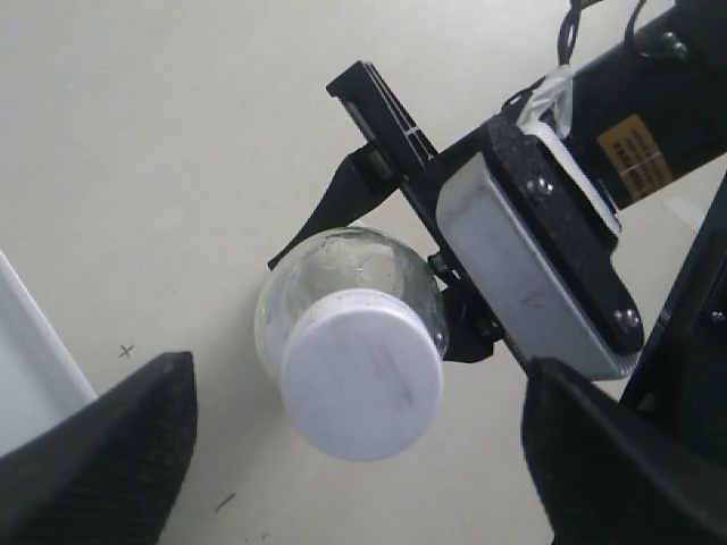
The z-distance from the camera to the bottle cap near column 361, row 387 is 121 millimeters.
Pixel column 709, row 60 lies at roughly 178 millimeters from the camera.
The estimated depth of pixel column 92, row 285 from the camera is 318 millimeters.
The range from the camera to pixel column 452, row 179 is 162 millimeters.
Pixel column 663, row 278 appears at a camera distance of 438 millimeters.
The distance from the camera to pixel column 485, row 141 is 148 millimeters.
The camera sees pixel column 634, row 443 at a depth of 84 millimeters.
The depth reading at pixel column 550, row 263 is 151 millimeters.
